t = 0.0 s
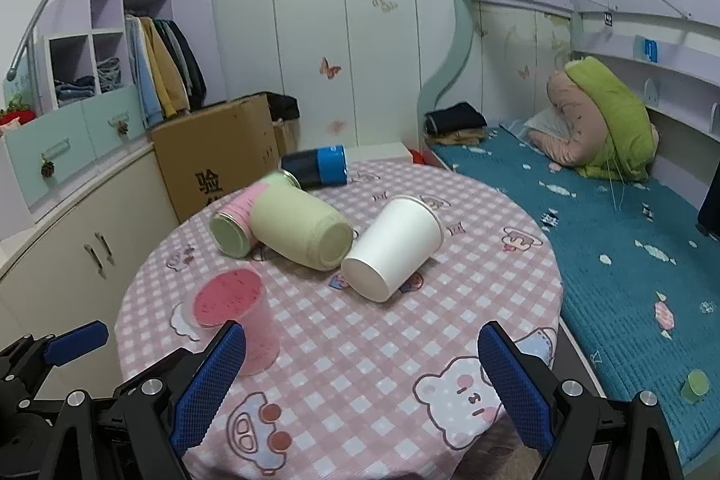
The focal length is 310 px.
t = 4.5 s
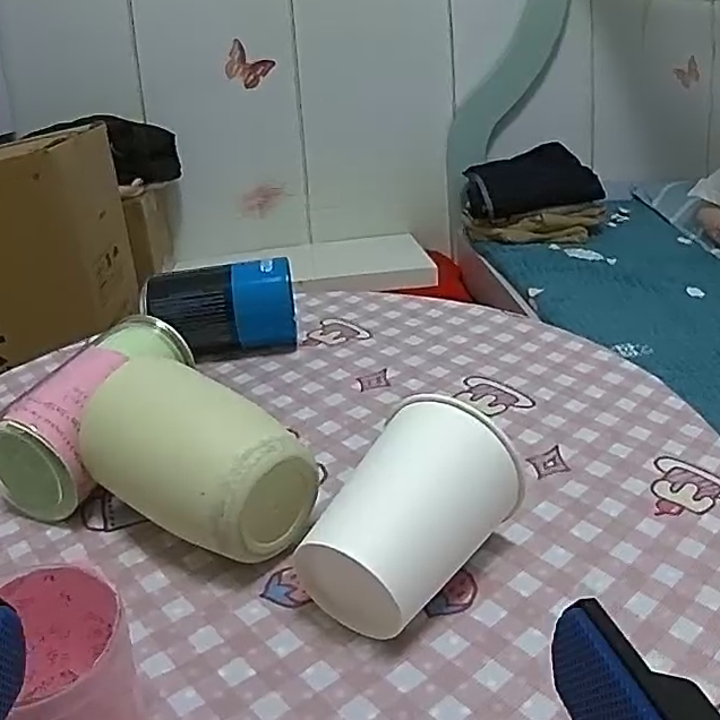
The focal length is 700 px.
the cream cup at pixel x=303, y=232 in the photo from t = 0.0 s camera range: 29.6 cm
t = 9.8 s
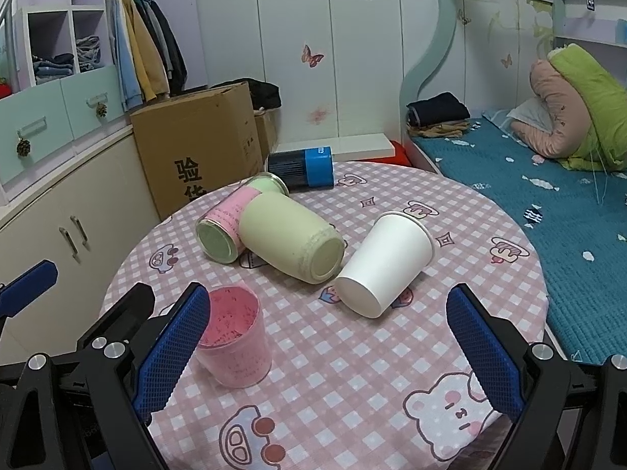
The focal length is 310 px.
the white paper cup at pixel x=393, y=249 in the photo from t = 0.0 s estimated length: 10.6 cm
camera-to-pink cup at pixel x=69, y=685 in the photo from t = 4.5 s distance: 18.7 cm
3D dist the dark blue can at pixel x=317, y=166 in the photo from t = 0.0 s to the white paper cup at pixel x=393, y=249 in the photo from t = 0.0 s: 28.0 cm
